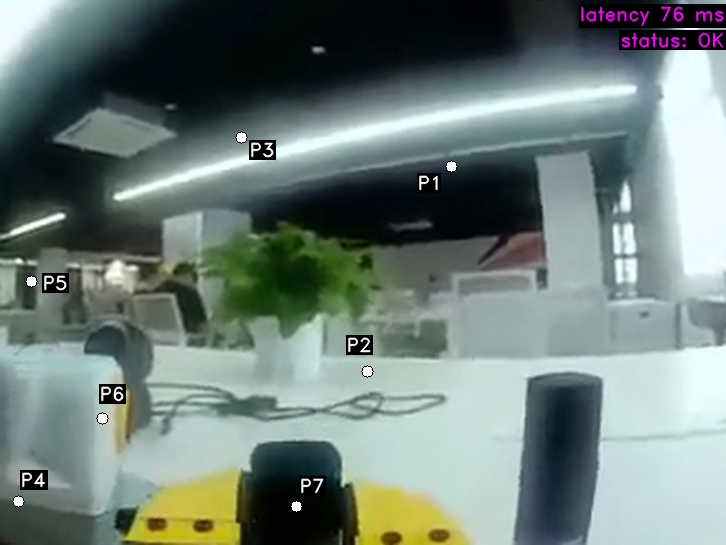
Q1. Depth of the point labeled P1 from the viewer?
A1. 16.5 feet

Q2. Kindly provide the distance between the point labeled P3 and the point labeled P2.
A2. 11.6 feet

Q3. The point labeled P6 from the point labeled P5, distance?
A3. 17.2 feet

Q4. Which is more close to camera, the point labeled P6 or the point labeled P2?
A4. the point labeled P6

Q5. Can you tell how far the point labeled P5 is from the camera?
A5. 13.5 feet

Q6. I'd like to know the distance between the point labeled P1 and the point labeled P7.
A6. 17.0 feet

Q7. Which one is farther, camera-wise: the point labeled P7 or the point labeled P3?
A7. the point labeled P3

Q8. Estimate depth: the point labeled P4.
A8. 0.4 feet

